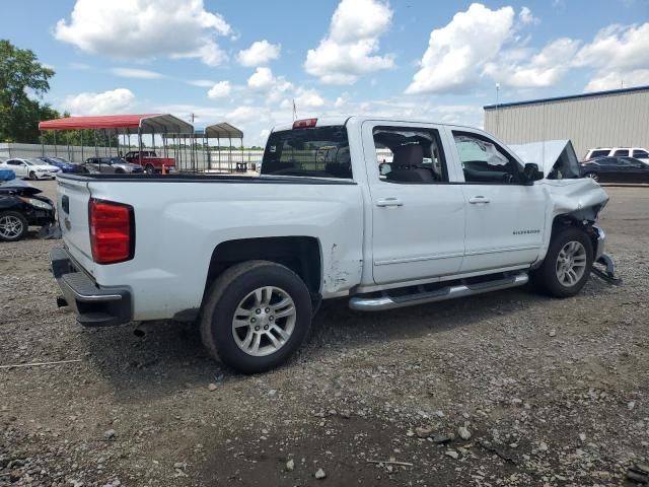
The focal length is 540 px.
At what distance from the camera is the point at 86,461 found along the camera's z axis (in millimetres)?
2811

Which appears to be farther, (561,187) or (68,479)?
(561,187)

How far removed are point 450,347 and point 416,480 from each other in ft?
6.14

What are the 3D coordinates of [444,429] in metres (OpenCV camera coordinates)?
(0.71, 1.10, 3.17)

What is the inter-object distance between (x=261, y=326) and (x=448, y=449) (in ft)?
5.07

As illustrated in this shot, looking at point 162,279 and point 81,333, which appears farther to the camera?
point 81,333

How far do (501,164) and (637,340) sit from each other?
2.06 m

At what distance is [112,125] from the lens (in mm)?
31234

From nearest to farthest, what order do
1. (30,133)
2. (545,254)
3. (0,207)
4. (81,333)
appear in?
(81,333)
(545,254)
(0,207)
(30,133)

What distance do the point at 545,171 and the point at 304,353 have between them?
3.45 metres

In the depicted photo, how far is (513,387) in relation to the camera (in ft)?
12.1

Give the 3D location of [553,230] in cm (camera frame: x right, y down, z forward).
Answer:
(250, -14, 584)

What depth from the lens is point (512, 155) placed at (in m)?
5.39

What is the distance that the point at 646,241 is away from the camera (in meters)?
9.88

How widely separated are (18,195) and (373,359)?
28.3 feet

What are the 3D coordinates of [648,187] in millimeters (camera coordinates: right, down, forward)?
(14975, -2601, 24750)

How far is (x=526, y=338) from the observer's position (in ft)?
15.4

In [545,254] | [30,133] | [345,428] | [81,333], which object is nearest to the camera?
[345,428]

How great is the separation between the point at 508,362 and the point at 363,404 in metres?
1.35

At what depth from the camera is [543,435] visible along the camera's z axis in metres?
3.09

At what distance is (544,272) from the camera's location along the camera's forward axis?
5.78 m

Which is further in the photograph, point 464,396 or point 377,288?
point 377,288

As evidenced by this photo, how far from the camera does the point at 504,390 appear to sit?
3.65 meters
